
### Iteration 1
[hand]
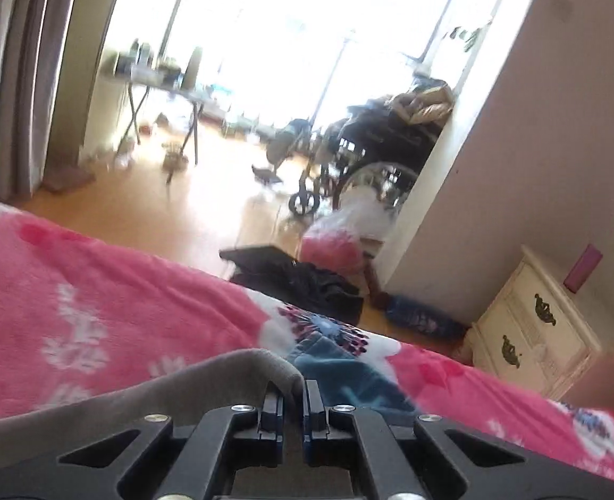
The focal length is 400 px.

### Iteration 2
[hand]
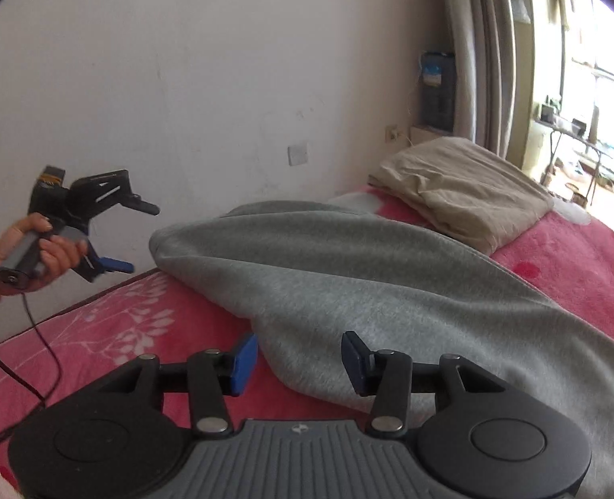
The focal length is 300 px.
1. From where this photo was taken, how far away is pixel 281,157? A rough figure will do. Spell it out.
One hundred twenty-three centimetres
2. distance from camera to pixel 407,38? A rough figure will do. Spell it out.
One hundred fourteen centimetres
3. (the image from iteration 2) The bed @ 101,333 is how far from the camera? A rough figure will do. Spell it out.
Twenty-nine centimetres
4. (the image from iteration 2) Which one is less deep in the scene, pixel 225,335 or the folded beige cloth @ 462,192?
Pixel 225,335
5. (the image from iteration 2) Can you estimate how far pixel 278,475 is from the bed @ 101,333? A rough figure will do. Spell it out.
Thirty-six centimetres
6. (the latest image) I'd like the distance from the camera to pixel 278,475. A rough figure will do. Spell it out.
Four centimetres
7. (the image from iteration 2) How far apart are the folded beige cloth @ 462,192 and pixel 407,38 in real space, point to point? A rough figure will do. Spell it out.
One hundred twenty-five centimetres
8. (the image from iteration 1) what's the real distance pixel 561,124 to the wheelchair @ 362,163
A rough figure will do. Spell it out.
Ninety-six centimetres
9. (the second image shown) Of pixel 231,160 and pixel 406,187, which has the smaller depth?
Pixel 406,187
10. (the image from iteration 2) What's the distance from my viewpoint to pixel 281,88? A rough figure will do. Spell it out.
One hundred seven centimetres
